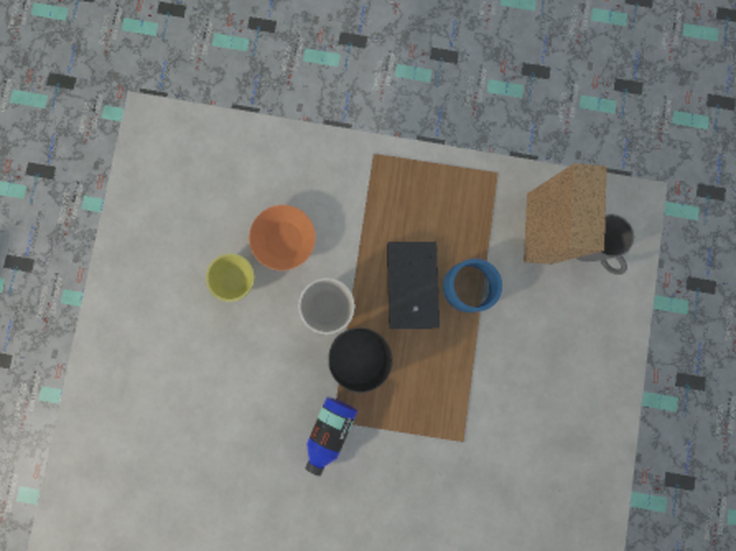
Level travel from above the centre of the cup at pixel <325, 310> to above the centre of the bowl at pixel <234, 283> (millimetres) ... 173
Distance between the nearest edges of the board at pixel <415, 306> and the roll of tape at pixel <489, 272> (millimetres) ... 10
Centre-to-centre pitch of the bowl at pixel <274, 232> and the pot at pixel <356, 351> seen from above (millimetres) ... 246
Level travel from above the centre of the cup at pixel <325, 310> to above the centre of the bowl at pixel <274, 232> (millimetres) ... 144
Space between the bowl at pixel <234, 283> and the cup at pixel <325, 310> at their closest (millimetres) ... 91
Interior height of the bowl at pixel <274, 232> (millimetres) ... 34
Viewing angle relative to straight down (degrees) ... 7
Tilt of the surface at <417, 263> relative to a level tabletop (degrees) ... 1
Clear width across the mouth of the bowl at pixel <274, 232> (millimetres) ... 113
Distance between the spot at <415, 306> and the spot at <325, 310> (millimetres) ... 159
